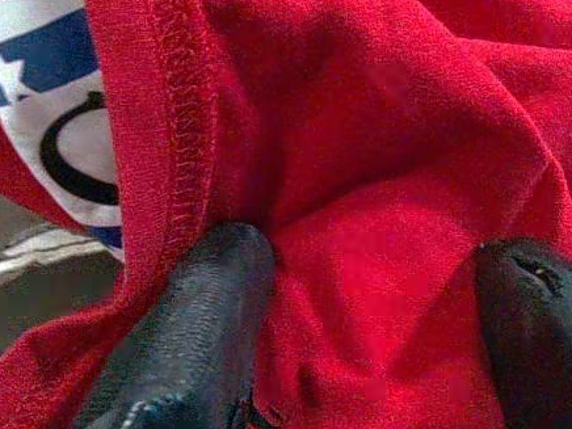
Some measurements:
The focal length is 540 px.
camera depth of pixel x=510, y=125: 9.1 centimetres
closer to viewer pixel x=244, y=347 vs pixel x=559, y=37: pixel x=244, y=347
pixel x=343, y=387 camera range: 9.5 centimetres
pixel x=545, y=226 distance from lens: 9.3 centimetres
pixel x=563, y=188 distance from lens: 9.2 centimetres
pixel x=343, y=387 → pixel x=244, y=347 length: 2.6 centimetres
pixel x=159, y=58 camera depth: 8.1 centimetres
